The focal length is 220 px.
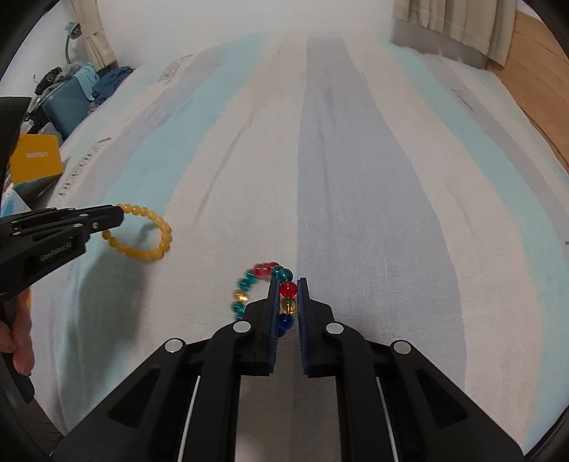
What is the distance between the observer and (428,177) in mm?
229

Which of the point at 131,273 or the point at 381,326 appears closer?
the point at 381,326

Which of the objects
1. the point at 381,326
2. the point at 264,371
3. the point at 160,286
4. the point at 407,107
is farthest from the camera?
the point at 407,107

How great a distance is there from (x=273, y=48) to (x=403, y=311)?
861mm

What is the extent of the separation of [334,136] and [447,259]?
0.702ft

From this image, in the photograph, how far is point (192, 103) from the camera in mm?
395

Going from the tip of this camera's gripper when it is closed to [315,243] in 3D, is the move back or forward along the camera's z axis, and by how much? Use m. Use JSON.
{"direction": "forward", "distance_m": 0.057}

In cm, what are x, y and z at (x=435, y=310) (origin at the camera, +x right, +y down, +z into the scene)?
(12.1, 6.6, 14.6)

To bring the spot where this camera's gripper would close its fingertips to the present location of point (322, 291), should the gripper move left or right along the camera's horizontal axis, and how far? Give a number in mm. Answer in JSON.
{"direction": "right", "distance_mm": 24}

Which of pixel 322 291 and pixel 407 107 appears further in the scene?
pixel 407 107

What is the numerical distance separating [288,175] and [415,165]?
167mm

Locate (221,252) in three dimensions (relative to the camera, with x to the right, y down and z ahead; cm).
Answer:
(-6.0, 1.8, 18.6)

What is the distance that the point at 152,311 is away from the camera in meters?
0.156

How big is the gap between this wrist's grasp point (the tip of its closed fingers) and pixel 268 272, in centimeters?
4.2

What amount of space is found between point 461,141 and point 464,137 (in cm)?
3.4

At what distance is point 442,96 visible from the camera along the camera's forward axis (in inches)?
15.79

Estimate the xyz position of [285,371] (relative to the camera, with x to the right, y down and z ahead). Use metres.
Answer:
(-0.003, 0.099, 0.132)

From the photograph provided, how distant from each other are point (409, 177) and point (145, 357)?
0.331 metres

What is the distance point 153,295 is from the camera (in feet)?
0.540

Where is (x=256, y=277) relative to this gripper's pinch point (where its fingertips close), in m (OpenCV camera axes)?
(-0.028, 0.000, 0.042)

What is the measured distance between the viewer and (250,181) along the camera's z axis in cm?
23.4

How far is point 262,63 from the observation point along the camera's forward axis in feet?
1.697

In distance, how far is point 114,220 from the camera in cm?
14.8

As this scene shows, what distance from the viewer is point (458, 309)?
14.3cm

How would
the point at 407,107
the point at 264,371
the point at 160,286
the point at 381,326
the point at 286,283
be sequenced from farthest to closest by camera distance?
the point at 407,107
the point at 160,286
the point at 381,326
the point at 286,283
the point at 264,371

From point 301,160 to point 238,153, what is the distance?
8.4cm

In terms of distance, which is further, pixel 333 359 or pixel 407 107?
pixel 407 107
